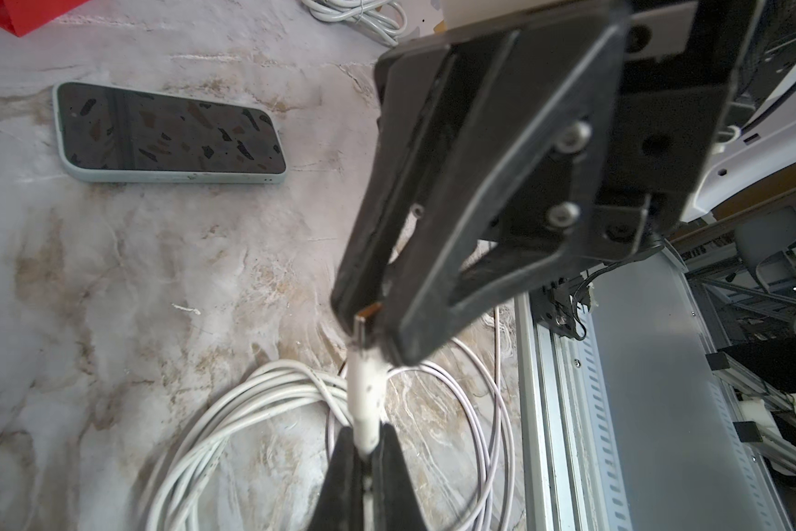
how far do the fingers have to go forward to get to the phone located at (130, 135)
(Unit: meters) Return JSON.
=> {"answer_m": 0.172}
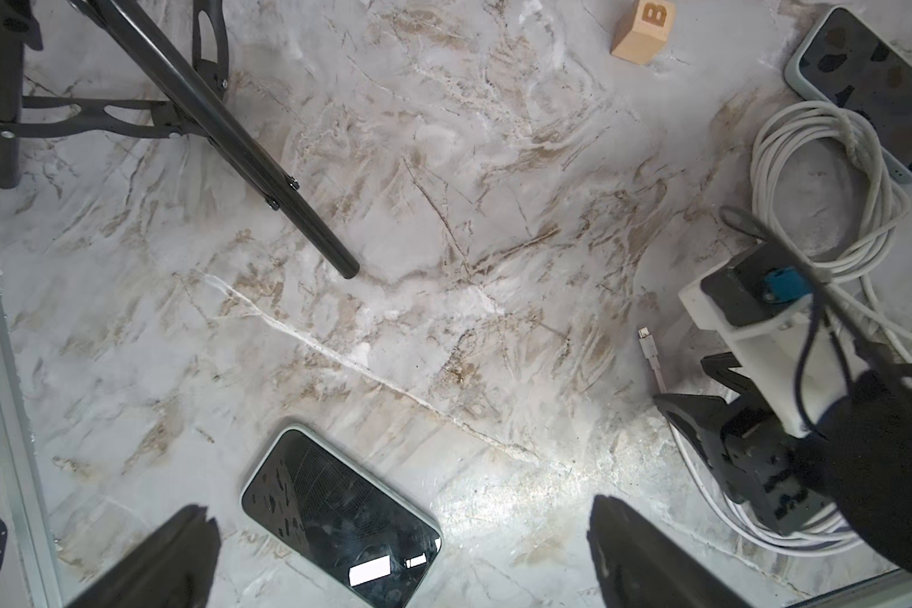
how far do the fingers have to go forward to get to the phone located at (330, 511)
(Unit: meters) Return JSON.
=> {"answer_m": 0.132}
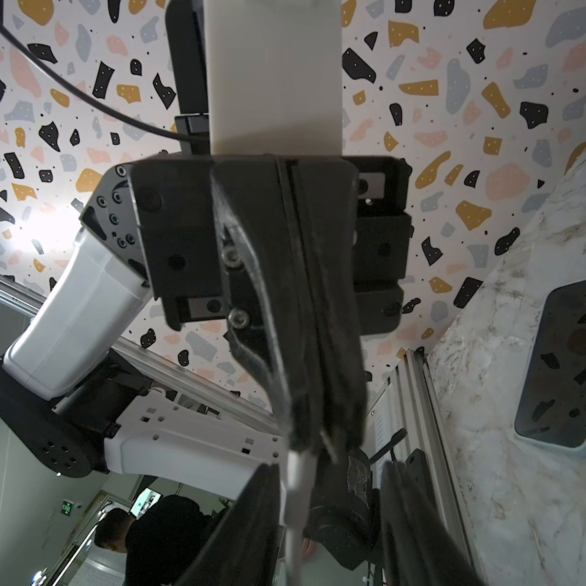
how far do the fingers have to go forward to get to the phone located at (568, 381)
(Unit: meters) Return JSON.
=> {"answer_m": 0.153}
